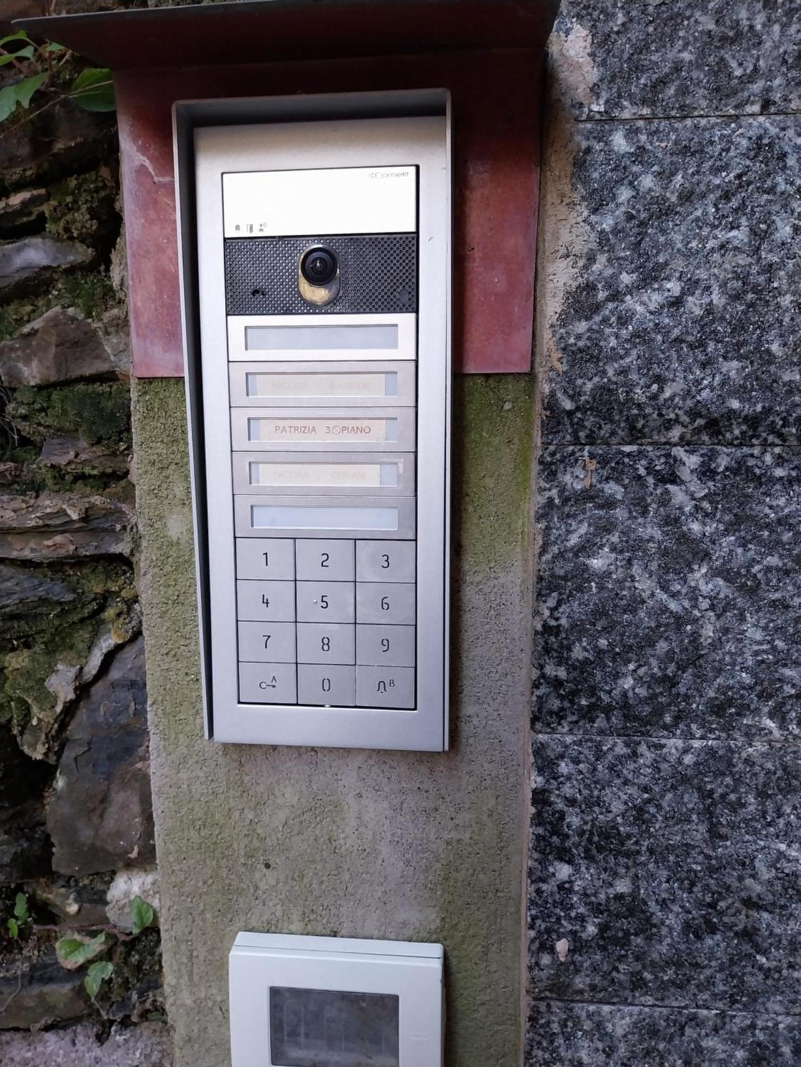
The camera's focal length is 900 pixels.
- point 225,278 camera range (centimetres): 46.3
- range to the rusty metal panel @ 477,190 (centimetres): 45.2
- the weathered stone block @ 104,774 camera distance (centimetres): 53.7
- camera depth of the metal recessed frame @ 216,415 (centimetres): 47.1
- the blank nameplate @ 323,384 z distance from camera (centimetres): 46.0
- measured distance the blank nameplate @ 323,384 to the metal recessed frame @ 216,415 (centimetres): 6.0
- dist the rusty metal panel @ 477,190 to the weathered stone block @ 104,774 (centimetres): 39.3
